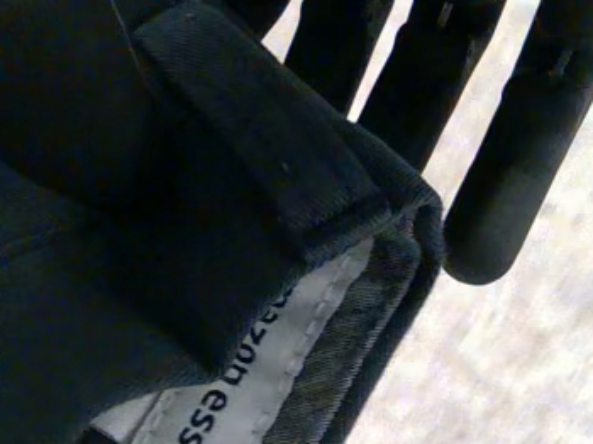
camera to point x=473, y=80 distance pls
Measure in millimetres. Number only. 560
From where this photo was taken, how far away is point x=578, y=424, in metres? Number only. 0.557
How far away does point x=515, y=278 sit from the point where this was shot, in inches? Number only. 22.0
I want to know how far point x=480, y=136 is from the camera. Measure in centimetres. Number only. 55.9
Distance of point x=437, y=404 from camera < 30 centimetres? no
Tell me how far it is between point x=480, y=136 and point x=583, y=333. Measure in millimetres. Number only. 184
